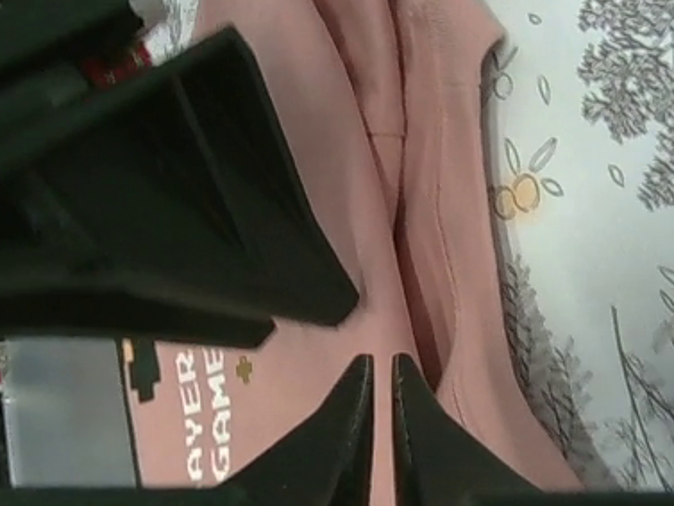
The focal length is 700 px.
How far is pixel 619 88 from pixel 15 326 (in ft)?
0.510

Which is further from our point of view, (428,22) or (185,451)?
(185,451)

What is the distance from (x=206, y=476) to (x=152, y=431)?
50 mm

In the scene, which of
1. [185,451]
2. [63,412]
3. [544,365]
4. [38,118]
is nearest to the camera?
[38,118]

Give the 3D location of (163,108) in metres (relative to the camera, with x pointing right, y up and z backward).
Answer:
(-0.037, 0.031, -0.156)

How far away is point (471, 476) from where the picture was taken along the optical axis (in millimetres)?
81

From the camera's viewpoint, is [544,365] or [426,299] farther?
[426,299]

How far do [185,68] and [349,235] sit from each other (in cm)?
8.2

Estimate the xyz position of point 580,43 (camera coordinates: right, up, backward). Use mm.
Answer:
(61, 53, -174)

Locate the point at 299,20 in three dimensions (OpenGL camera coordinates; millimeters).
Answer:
(-11, 72, -222)

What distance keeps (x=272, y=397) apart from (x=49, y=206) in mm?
136

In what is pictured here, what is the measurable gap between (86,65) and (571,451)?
150 millimetres

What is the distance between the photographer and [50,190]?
137mm

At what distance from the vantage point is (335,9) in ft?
0.766

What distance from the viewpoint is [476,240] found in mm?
198

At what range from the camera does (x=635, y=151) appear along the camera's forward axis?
0.529 ft

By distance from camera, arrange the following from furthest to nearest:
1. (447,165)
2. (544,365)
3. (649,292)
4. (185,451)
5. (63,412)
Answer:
1. (63,412)
2. (185,451)
3. (447,165)
4. (544,365)
5. (649,292)

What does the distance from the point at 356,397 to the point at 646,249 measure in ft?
0.282

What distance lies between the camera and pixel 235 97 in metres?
0.172

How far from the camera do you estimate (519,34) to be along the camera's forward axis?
0.190 metres

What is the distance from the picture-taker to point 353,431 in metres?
0.098

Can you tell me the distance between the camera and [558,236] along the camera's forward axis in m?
0.180

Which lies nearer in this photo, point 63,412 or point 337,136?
point 337,136
